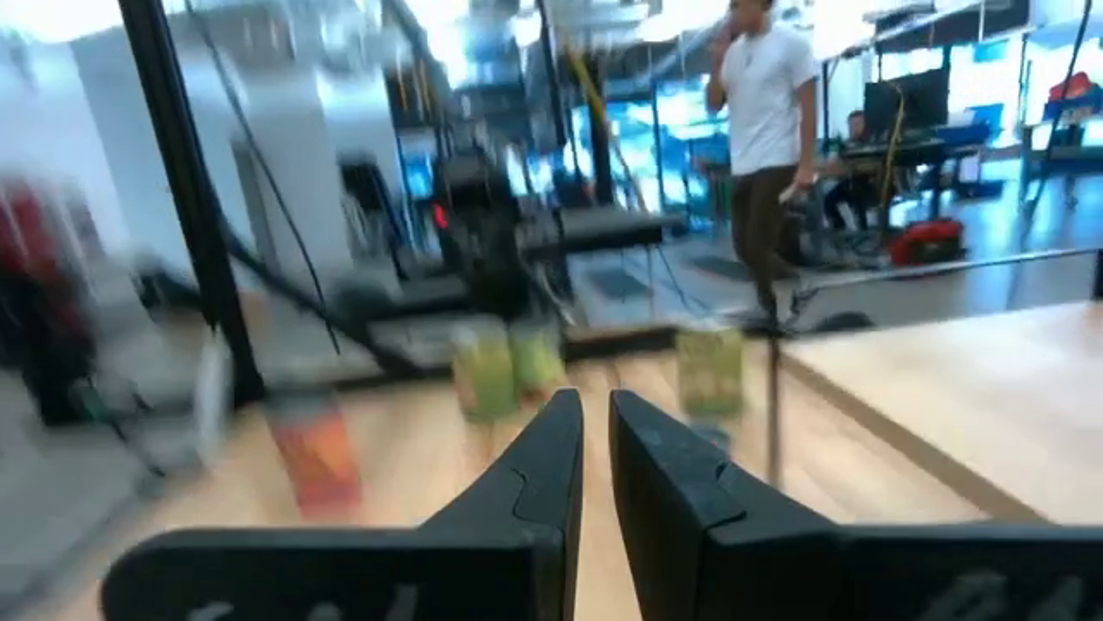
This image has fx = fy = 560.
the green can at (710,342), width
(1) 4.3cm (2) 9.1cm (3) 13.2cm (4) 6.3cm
(4) 6.3cm
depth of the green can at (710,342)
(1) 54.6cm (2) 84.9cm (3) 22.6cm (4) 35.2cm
(1) 54.6cm
